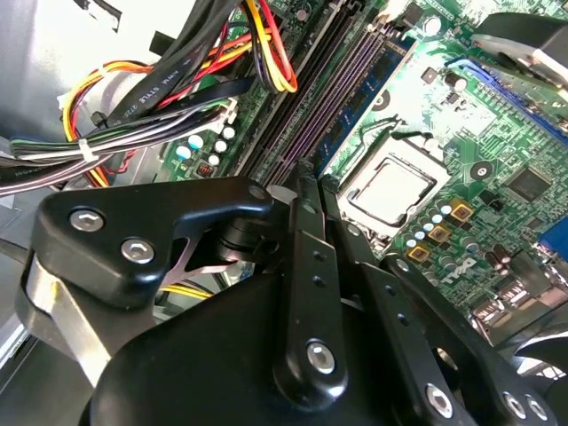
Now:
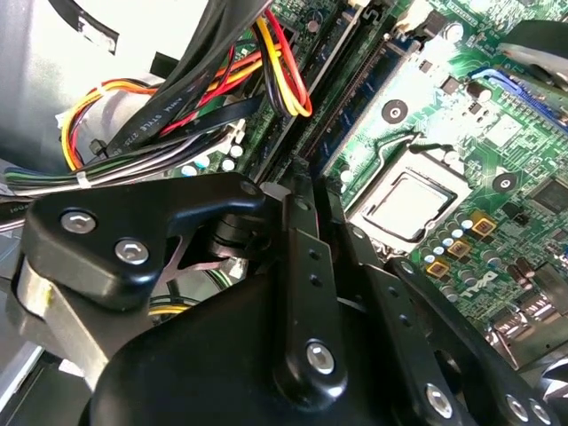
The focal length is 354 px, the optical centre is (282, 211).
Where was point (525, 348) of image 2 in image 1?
[502, 332]
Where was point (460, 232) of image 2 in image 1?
[439, 217]
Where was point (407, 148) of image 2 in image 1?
[390, 135]
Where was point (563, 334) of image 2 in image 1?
[536, 317]
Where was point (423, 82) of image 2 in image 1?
[405, 72]
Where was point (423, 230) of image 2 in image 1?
[405, 215]
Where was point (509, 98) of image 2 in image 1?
[484, 89]
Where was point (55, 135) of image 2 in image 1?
[56, 115]
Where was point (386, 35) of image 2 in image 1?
[369, 26]
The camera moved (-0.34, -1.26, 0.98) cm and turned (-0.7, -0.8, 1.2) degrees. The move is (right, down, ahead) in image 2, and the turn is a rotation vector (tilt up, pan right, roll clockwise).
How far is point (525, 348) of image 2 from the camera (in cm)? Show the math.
Same point in image 1: (502, 332)
Lens distortion: small
Corrected for the turn = (502, 332) rotated by (0.7, 0.8, -1.2) degrees = (510, 324)
Disparity in y = 324 − 348 = -24 px
Pixels from centre = 324 − 211 = 113 px
Depth = (focal length × move down − pixels from centre × move ahead) / disparity = (354 × (-1.26) − 113 × 0.98) / (-24) = (-446.04 − 110.74) / (-24) = -556.78 / (-24) = 23.2 cm
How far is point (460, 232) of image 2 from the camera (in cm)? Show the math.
Same point in image 1: (439, 217)
Lens distortion: small
Corrected for the turn = (439, 217) rotated by (0.7, 0.8, -1.2) degrees = (445, 209)
Disparity in y = 209 − 232 = -23 px
Pixels from centre = 209 − 211 = -2 px
Depth = (focal length × move down − pixels from centre × move ahead) / disparity = (354 × (-1.26) − (-2) × 0.98) / (-23) = (-446.04 − (-1.96)) / (-23) = -444.08 / (-23) = 19.3 cm
